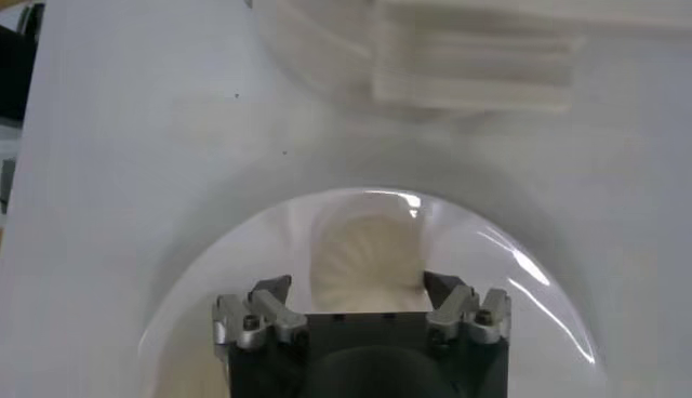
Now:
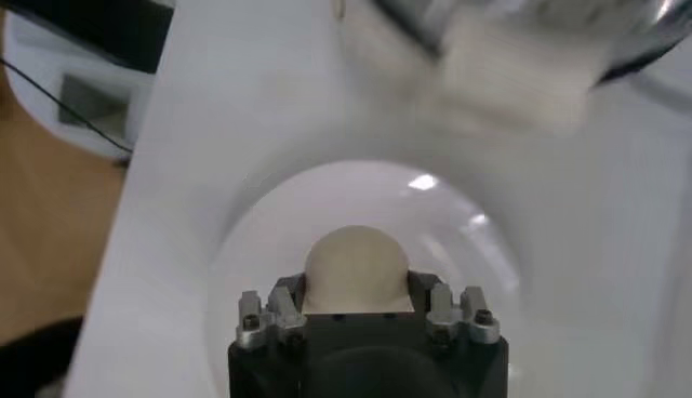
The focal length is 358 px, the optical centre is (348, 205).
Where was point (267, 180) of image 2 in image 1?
[196, 243]
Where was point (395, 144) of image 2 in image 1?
[364, 159]
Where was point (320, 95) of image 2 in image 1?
[250, 114]
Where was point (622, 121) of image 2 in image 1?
[664, 67]
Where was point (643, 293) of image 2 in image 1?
out of view
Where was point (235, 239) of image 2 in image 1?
[154, 342]
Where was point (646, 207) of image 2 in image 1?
out of view
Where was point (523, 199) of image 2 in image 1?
[558, 198]
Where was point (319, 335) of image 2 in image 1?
on the gripper
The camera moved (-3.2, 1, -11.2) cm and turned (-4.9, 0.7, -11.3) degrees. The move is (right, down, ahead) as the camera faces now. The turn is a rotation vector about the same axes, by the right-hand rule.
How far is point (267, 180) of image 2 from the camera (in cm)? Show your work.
In image 1: (196, 243)
Lens distortion: small
With the camera's turn undone = (196, 243) rotated by (4.9, -0.7, 11.3) degrees = (190, 182)
Shift in x = 190 − 267 = -77 px
Pixels from centre = 190 − 348 = -158 px
Depth = (focal length × move right − pixels from centre × move ahead) / shift = (358 × (-3.2) − (-158) × (-11.2)) / (-77) = (-1145.6 − 1769.6) / (-77) = -2915.2 / (-77) = 37.9 cm
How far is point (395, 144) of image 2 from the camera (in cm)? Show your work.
In image 1: (364, 159)
Lens distortion: small
With the camera's turn undone = (364, 159) rotated by (4.9, -0.7, 11.3) degrees = (372, 131)
Shift in x = 372 − 395 = -23 px
Pixels from centre = 372 − 348 = 24 px
Depth = (focal length × move right − pixels from centre × move ahead) / shift = (358 × (-3.2) − 24 × (-11.2)) / (-23) = (-1145.6 − (-268.8)) / (-23) = -876.8 / (-23) = 38.1 cm
